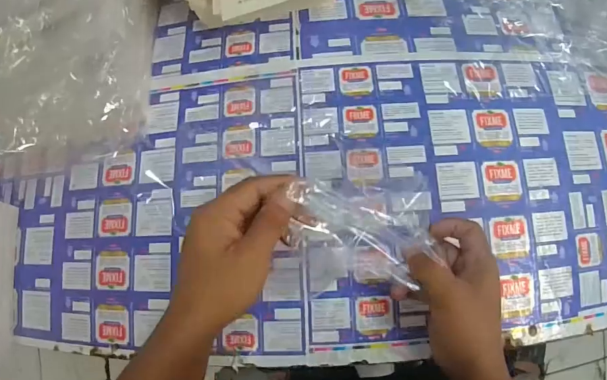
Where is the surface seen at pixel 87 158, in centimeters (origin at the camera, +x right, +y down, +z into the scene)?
(-26.1, -4.0, 45.6)

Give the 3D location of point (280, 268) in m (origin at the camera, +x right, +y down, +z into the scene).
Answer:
(-0.022, 0.075, 0.394)

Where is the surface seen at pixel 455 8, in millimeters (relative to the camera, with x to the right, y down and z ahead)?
(189, -224, 454)

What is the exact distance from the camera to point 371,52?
1.470ft

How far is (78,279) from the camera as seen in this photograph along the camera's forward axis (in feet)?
1.349

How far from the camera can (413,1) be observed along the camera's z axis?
46.5 centimetres

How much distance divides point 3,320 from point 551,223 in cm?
62.7

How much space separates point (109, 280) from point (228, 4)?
0.322 m

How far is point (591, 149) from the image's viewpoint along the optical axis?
1.290 feet

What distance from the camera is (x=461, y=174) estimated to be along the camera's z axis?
0.402 meters

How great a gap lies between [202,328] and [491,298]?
0.705 ft

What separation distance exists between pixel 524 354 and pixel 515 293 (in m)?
0.194

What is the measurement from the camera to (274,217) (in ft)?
0.938

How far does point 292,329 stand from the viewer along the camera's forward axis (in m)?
0.378

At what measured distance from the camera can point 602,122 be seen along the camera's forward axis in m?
0.402

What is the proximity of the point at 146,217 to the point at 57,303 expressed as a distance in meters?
0.155

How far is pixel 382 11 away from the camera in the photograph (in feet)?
1.523
